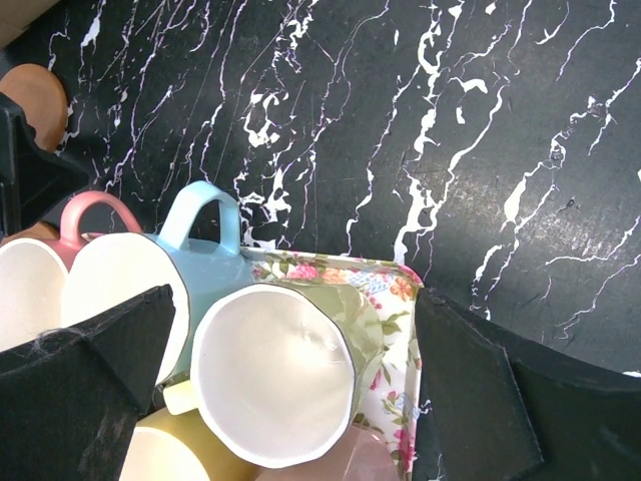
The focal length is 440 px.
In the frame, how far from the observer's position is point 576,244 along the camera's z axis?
0.849 feet

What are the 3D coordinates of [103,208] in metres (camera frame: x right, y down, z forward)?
(-0.187, -0.027, 0.371)

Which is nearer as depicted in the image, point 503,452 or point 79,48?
point 503,452

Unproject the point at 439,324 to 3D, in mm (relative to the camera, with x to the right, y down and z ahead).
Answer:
(33, 23, 120)

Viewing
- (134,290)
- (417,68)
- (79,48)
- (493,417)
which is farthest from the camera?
(79,48)

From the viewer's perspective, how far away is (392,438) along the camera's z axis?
0.953 ft

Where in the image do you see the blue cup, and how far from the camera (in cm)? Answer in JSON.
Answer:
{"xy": [208, 271], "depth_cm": 23.8}

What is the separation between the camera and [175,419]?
9.04 inches

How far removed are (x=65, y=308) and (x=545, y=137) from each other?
0.293 m

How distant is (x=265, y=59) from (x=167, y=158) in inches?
4.37

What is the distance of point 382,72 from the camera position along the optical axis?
0.295 metres

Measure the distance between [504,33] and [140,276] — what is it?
25.8cm

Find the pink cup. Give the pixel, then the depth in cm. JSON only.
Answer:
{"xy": [18, 291], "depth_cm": 27.1}

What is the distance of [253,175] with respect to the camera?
1.067 feet

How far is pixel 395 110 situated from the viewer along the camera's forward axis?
292 millimetres

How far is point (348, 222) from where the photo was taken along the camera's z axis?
0.303 meters

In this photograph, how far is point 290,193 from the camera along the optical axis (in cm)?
31.6

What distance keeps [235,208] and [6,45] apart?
1.018ft

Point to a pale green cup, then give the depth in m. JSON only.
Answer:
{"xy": [273, 381], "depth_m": 0.216}

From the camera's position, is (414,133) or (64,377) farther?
(414,133)
